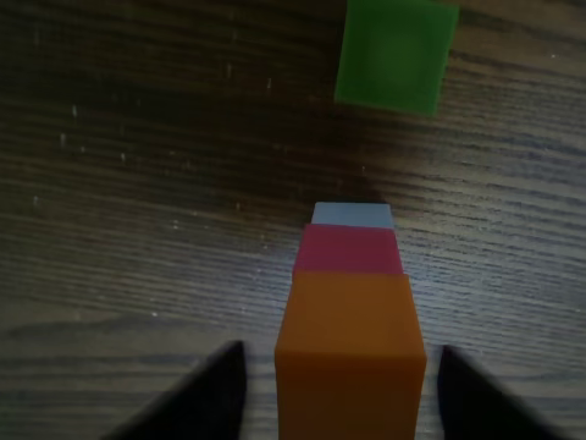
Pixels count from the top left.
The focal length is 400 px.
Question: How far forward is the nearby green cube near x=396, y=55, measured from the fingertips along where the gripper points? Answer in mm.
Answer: 33 mm forward.

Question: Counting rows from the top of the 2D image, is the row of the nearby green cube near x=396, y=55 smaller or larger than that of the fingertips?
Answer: The row number is smaller for the nearby green cube near x=396, y=55.

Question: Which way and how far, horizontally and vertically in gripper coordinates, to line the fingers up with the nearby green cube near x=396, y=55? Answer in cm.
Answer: Move the gripper 1.2 cm to the right and 6.8 cm up.

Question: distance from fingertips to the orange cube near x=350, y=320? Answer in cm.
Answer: 2.5 cm from the fingertips.

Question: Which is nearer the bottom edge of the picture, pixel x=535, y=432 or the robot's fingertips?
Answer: Pixel x=535, y=432 is closer to the bottom edge than the robot's fingertips.

